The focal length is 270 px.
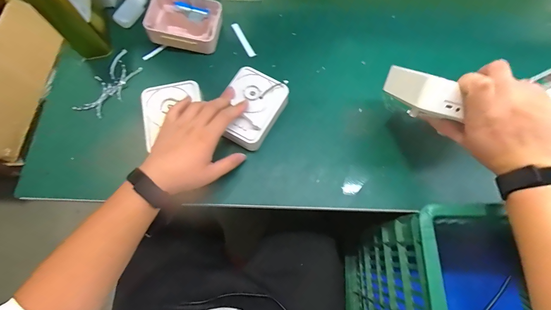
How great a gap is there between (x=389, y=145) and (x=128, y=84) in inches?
19.69

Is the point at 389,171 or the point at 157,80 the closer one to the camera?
the point at 389,171

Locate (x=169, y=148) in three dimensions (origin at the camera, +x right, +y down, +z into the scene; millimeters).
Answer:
(-151, -10, 384)

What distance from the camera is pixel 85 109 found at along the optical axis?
0.488 metres

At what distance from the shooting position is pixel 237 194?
453mm

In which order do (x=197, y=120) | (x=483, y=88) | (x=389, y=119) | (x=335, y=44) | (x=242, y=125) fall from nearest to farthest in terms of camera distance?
(x=483, y=88), (x=197, y=120), (x=242, y=125), (x=389, y=119), (x=335, y=44)

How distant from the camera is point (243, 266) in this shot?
58.1 cm

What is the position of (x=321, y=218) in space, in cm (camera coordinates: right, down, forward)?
(10.4, 14.4, 61.4)

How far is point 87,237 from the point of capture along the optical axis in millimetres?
346

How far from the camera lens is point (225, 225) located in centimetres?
59.9

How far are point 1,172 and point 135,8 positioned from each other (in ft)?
2.859

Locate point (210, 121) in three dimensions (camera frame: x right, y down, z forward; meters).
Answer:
(-0.099, -0.051, 0.409)

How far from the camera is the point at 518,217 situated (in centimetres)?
30.4

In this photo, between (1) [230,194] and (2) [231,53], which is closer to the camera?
(1) [230,194]

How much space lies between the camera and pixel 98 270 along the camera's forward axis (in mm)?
354

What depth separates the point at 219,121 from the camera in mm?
412

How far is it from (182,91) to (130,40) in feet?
0.639

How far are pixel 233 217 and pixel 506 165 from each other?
48.3cm

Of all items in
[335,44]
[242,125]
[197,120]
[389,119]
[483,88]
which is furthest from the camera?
[335,44]

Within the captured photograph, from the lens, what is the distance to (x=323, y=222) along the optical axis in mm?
617

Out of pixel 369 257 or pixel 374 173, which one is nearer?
pixel 374 173

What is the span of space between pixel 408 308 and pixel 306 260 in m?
0.239

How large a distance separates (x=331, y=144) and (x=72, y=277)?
0.420 metres
